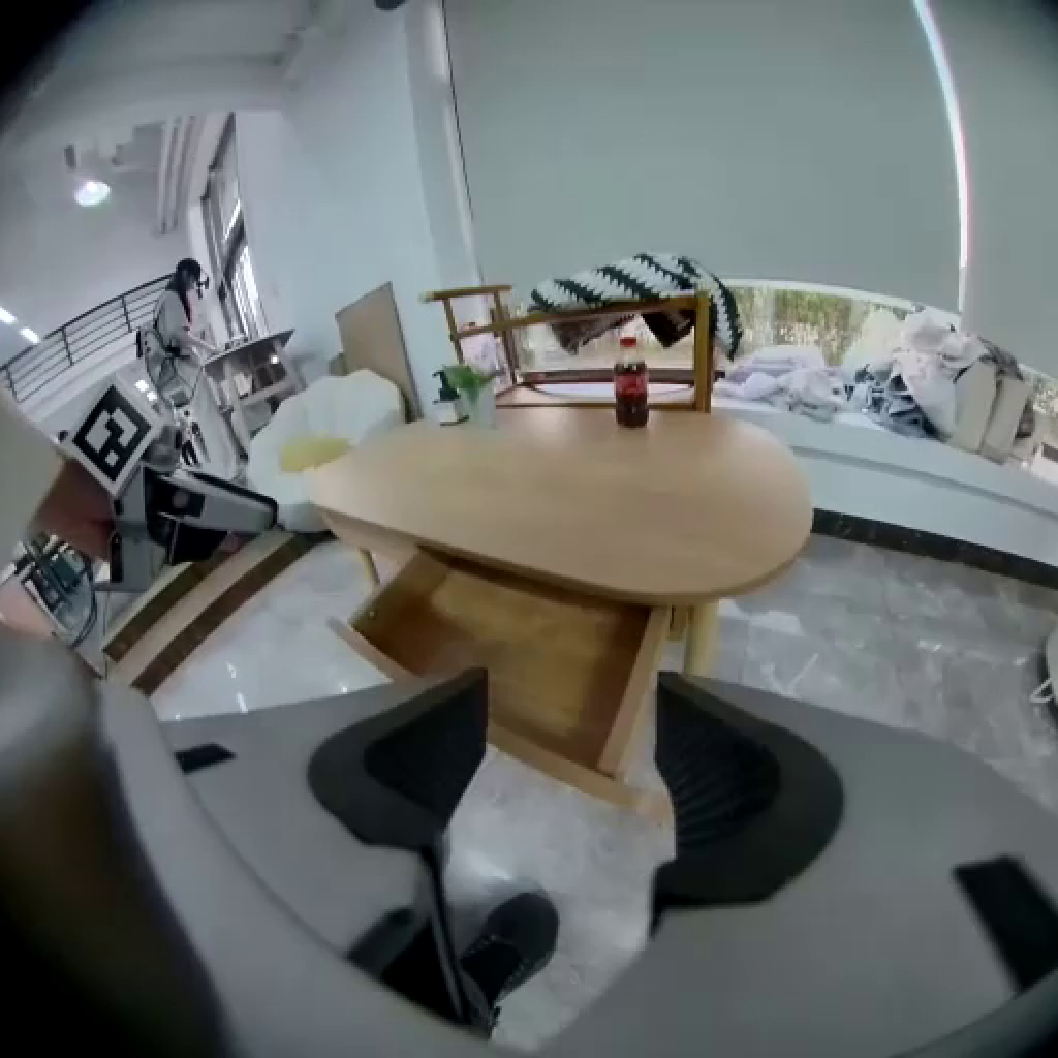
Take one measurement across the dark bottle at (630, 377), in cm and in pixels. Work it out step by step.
Physical span: about 16.4 cm
Edges: (630, 333), (630, 426)
Span in the image = 426 - 333 = 93 px
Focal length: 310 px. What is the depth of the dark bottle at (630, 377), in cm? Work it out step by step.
Depth = focal length * physical span / span in the image = 310 * 16.4 / 93 = 54.7 cm
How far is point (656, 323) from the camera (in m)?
0.80
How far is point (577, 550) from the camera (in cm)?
30.8
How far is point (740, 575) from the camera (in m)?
0.25
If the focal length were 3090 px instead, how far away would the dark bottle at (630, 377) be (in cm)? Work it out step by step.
Depth = focal length * physical span / span in the image = 3090 * 16.4 / 93 = 544.9 cm
